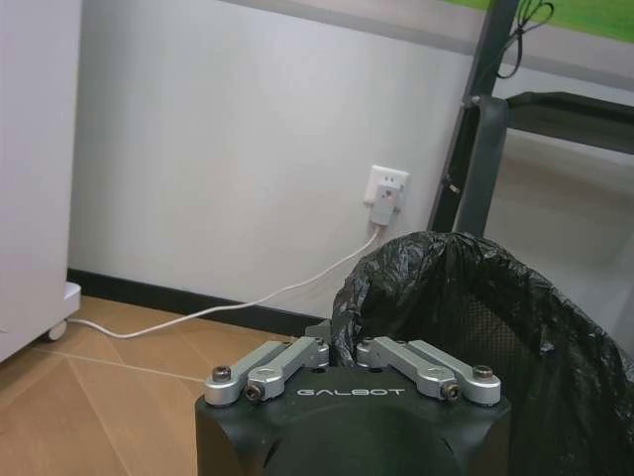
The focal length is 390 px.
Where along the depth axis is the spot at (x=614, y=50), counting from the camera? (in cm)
Estimated at 78.6 cm.
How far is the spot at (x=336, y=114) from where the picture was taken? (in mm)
821 mm.
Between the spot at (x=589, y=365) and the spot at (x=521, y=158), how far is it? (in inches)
About 27.1 in apart.
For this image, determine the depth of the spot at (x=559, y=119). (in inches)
23.6 in.
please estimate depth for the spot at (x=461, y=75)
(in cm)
About 80.0 cm.
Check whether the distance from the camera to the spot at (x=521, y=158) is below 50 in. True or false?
true
